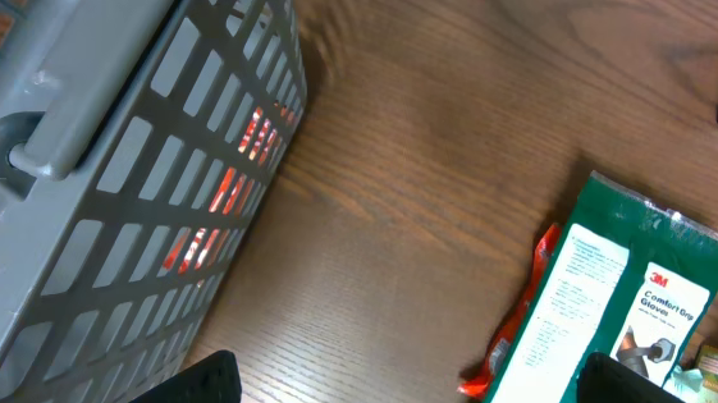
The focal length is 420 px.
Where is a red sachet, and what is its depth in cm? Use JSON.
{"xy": [472, 388], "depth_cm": 35.7}
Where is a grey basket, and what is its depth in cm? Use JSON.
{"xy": [83, 219], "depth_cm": 12.6}
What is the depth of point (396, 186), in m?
0.373
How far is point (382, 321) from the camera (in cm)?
36.6
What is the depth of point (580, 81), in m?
0.387
